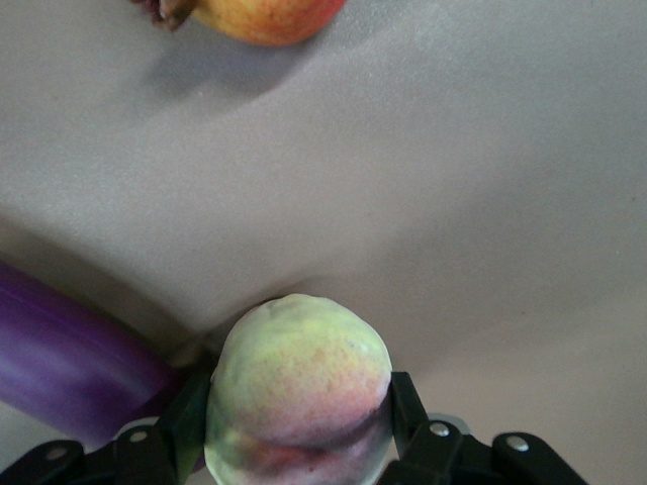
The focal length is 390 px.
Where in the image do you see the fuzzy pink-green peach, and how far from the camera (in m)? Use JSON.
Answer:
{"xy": [298, 379], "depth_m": 0.127}

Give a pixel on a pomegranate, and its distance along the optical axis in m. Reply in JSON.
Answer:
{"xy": [268, 15], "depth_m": 0.101}

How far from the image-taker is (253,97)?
0.493 feet

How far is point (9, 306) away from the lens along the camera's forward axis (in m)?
0.134

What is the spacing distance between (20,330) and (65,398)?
0.028 m

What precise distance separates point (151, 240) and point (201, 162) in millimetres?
39

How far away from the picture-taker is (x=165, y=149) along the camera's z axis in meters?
0.151

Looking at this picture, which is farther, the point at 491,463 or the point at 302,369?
the point at 302,369

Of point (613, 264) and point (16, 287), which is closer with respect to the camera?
point (16, 287)

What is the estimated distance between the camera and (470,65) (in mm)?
157

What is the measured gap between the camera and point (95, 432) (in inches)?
5.60

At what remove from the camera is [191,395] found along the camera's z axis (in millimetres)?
135

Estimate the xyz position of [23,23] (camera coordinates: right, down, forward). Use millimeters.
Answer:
(-106, -77, 136)

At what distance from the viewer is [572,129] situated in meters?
0.168

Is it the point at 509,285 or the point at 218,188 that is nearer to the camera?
the point at 218,188

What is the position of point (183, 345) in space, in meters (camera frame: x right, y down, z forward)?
(-0.063, 0.045, 0.172)

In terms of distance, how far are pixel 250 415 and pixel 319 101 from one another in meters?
0.117

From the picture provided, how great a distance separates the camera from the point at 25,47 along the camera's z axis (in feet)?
0.453

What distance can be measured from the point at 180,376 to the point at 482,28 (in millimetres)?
191

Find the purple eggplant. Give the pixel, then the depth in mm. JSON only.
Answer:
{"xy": [61, 354], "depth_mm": 137}
